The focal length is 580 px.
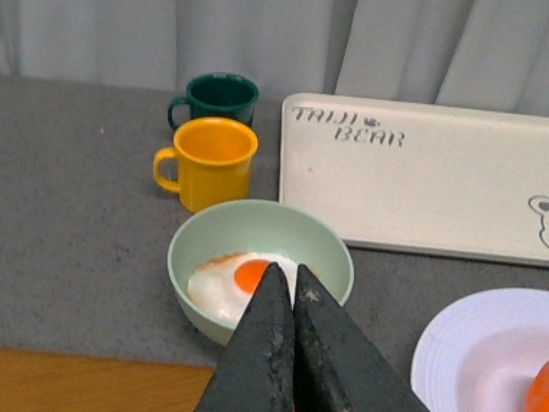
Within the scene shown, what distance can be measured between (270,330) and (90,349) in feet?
1.195

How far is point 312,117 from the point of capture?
2.325 feet

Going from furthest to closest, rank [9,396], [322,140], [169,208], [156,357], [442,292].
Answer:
[322,140] > [169,208] > [442,292] > [156,357] > [9,396]

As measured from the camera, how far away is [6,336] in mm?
409

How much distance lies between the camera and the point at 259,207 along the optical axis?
47.1 cm

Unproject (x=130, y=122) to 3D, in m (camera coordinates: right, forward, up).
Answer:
(-0.170, 0.667, 0.099)

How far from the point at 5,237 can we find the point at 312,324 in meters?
0.473

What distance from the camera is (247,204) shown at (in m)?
0.468

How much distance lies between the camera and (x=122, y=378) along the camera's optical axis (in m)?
0.380

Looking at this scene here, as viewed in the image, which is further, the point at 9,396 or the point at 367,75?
the point at 367,75

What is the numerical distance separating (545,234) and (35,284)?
1.544ft

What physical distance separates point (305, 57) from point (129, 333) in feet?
1.365

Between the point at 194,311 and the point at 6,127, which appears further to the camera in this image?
the point at 6,127

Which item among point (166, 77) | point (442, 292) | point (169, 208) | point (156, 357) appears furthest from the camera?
point (166, 77)

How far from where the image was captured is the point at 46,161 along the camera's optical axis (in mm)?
587

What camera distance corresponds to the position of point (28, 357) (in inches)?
15.10

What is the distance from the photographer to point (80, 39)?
2.285 ft

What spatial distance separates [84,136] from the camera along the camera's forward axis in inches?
24.87

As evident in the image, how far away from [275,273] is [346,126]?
61.9 centimetres

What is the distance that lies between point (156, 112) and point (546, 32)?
466 millimetres

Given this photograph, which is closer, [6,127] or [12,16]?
[6,127]

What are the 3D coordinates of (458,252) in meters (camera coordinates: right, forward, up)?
(0.163, 0.531, -0.041)

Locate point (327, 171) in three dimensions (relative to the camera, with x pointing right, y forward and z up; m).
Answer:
(0.055, 0.620, 0.037)
